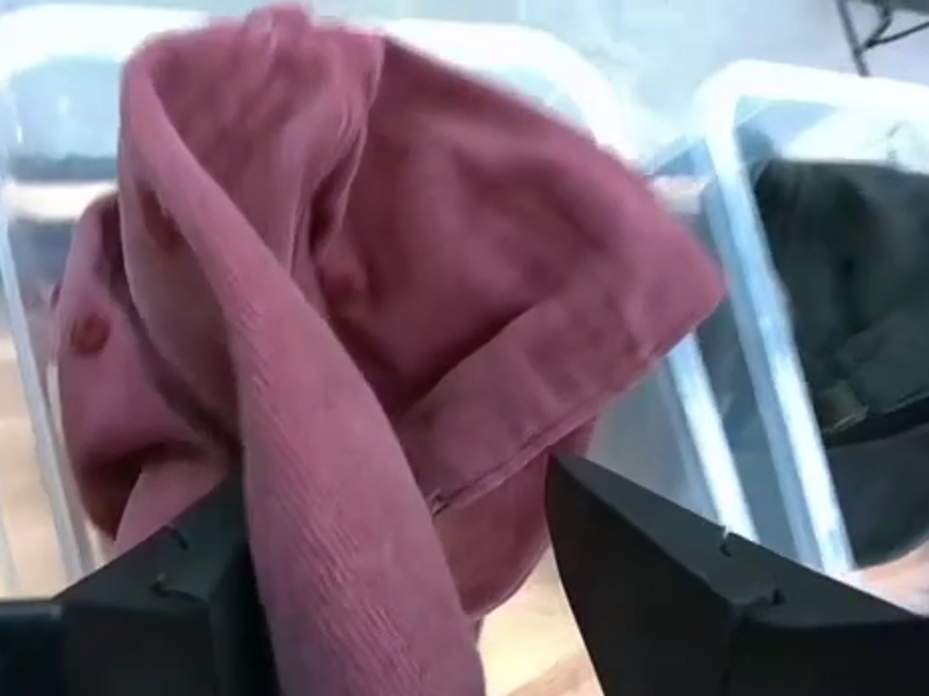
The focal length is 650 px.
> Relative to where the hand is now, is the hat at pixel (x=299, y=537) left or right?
Left.
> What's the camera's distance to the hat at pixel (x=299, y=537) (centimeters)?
6.9 cm.
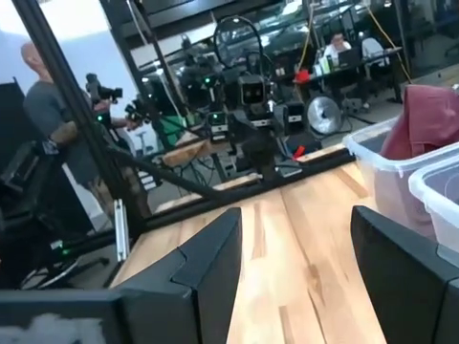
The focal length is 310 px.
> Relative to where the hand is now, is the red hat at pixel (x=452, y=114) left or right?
Right.
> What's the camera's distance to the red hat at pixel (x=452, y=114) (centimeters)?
45.4 cm.
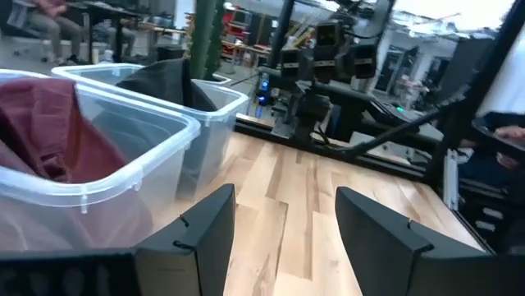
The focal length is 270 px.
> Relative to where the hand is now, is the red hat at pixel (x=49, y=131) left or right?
Left.
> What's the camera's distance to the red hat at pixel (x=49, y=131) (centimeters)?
26.9 cm.
